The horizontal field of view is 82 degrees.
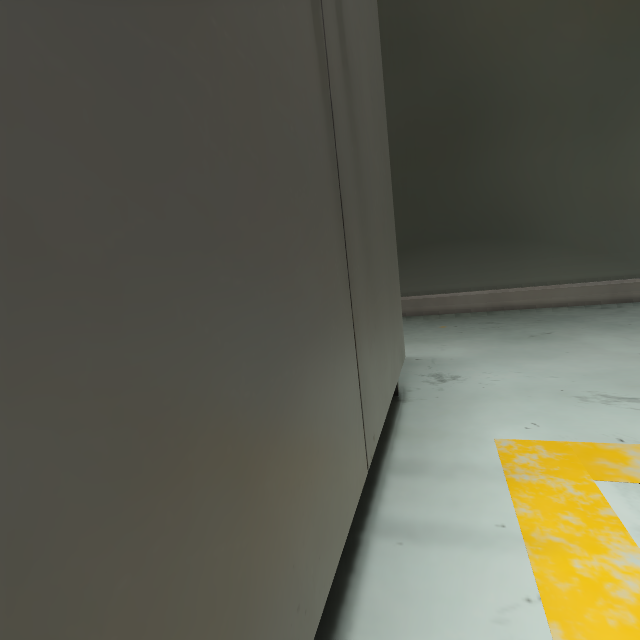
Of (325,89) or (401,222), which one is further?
(401,222)

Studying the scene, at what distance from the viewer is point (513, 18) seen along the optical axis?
5.019ft

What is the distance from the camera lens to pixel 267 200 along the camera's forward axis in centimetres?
19.2

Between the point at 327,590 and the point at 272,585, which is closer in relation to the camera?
the point at 272,585

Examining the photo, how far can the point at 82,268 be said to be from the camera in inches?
3.57

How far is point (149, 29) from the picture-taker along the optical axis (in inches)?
4.63

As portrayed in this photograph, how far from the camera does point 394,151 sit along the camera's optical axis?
1.759 metres

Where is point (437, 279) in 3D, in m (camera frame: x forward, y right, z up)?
(1.800, 0.578, 0.199)

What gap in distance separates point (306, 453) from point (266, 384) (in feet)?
0.225

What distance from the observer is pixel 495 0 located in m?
1.538

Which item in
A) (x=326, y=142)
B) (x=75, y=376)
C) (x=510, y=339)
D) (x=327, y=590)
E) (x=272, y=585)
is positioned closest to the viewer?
(x=75, y=376)

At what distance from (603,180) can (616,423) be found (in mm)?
1401

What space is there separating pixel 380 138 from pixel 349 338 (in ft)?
1.455

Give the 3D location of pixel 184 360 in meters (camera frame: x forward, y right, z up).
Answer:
(0.124, -0.046, -0.014)

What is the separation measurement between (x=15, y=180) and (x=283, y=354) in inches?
5.47

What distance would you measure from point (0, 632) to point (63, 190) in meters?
0.092

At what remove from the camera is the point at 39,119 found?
0.083 meters

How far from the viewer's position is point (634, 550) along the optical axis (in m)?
0.349

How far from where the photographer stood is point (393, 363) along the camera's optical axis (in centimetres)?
61.3

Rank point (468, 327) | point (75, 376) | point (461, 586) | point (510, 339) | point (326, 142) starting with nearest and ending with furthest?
point (75, 376) → point (326, 142) → point (461, 586) → point (510, 339) → point (468, 327)

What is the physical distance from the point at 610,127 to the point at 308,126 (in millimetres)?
1832

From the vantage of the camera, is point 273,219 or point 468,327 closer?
point 273,219

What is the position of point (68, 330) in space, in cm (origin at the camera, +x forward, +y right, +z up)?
(8.6, -5.9, -0.2)
